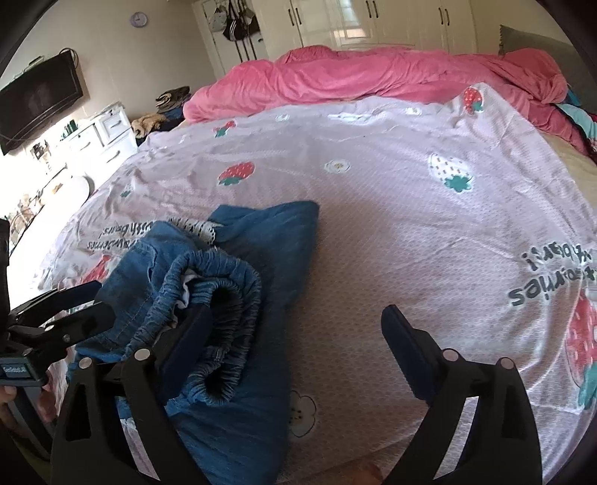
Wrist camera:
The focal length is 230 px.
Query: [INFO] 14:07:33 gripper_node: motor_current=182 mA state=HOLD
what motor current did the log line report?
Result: 182 mA
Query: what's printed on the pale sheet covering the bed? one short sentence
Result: It has strawberries, small flowers and some dark lettering printed on it.
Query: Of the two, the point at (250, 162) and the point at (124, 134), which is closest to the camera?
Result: the point at (250, 162)
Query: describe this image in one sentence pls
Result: A bedroom seen from a gripper camera, with blue denim clothing lying on a strawberry-print bed cover, a rumpled pink blanket behind it, and white cabinets and a wall-mounted screen in the background.
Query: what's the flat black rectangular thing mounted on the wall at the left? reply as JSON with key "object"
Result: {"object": "TV"}
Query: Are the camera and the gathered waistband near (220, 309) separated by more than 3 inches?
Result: yes
